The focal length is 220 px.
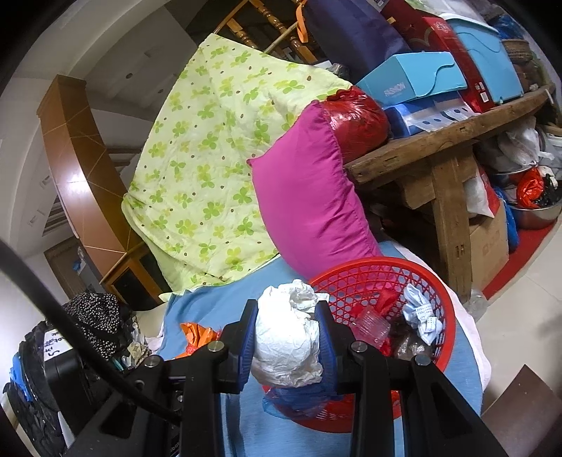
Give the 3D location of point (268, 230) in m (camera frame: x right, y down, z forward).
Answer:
(-0.042, -0.046, 0.587)

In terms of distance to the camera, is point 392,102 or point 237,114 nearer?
point 392,102

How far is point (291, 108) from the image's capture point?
1.772 ft

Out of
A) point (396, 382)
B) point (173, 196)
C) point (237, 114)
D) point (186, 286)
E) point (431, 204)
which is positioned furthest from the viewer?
point (186, 286)

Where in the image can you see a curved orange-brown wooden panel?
(75, 168)

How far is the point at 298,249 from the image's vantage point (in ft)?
1.496

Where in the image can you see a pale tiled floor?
(527,299)

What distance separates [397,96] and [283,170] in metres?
0.335

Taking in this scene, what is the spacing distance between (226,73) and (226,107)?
0.791 ft

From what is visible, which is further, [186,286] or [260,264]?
[186,286]

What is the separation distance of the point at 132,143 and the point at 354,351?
14.638 ft

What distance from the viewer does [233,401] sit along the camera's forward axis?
0.346 m

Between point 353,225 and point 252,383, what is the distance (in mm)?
365

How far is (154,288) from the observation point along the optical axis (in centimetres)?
117.1

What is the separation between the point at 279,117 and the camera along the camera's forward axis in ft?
2.061

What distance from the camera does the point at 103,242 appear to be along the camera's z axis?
103.3 centimetres

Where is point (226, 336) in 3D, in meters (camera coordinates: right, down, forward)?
(-0.025, 0.039, 0.087)

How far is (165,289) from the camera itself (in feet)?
4.118

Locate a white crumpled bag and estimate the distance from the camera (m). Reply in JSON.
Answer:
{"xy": [286, 337], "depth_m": 0.096}

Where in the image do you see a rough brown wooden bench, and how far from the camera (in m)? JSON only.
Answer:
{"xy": [446, 140], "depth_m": 0.319}

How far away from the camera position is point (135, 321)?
38.57 inches
